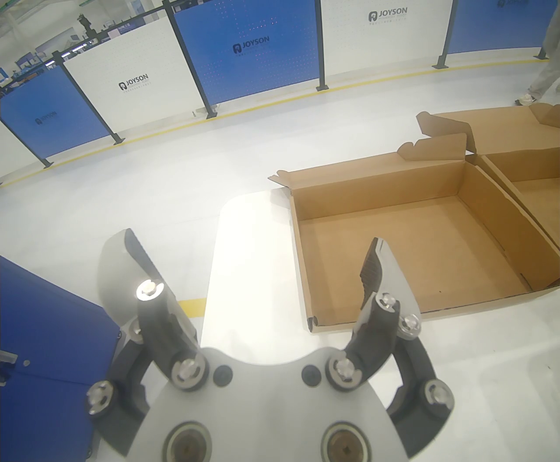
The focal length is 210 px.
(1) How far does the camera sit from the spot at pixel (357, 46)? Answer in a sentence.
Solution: The estimated depth of the spot at pixel (357, 46) from the camera is 2.37 m.
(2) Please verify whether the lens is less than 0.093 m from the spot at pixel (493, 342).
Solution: No
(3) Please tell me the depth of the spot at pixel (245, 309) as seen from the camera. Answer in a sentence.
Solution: Measured from the camera, the spot at pixel (245, 309) is 0.33 m away.
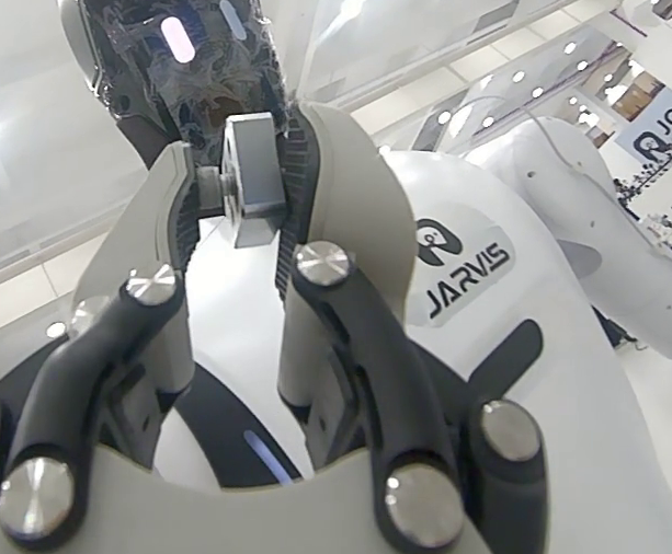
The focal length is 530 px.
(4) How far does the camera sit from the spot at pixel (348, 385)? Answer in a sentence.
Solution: The estimated depth of the spot at pixel (348, 385) from the camera is 0.09 m.
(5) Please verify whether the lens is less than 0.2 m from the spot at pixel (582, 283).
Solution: No
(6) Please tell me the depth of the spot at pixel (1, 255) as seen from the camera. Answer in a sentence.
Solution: Measured from the camera, the spot at pixel (1, 255) is 3.92 m away.
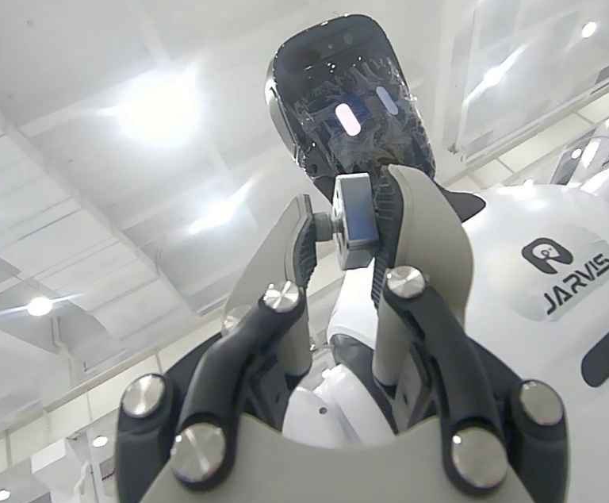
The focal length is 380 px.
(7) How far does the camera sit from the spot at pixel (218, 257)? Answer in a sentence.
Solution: The estimated depth of the spot at pixel (218, 257) from the camera is 4.21 m.
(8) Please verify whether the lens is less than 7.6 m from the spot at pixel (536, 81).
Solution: Yes
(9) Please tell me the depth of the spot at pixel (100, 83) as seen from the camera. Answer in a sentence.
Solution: Measured from the camera, the spot at pixel (100, 83) is 2.44 m away.
